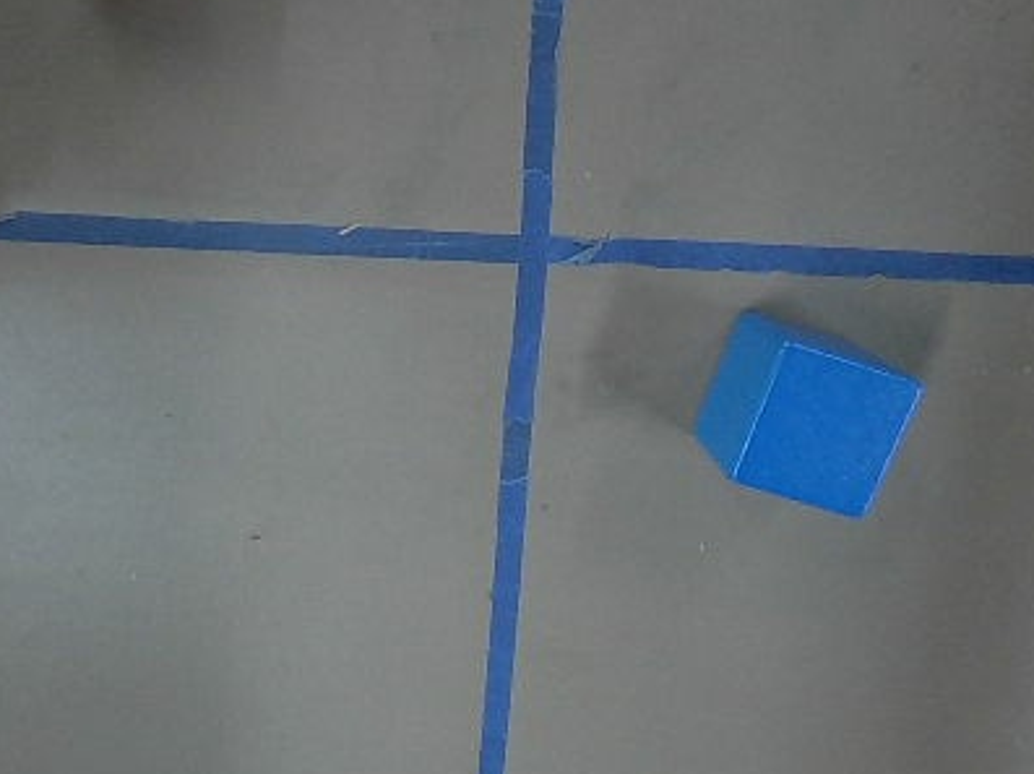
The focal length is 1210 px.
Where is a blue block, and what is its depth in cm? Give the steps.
Position in the image: (808, 413)
Edge pixels: (709, 381), (894, 453)
Apparent span = √((894 - 709)² + (453 - 381)²) = 199 px
Actual span ≈ 6.7 cm
Depth = focal length × actual span / apparent span = 1210 × 6.7 / 199 = 40.7 cm
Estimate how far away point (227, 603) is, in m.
0.448
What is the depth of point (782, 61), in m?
0.402
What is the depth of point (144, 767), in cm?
46.6
